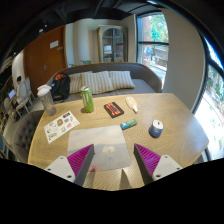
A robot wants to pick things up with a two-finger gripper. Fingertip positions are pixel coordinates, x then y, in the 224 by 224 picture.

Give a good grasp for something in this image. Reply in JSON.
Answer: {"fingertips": [[121, 121], [129, 131]]}

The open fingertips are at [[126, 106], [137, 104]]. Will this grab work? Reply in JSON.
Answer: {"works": true}

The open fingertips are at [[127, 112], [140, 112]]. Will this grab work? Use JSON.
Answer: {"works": false, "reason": "off_balance"}

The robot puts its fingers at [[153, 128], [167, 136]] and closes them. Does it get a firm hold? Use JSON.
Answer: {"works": false, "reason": "finger_hits_object"}

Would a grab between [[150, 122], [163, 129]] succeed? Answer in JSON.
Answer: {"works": true}

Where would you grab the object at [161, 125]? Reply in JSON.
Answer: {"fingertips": [[148, 126], [163, 133]]}

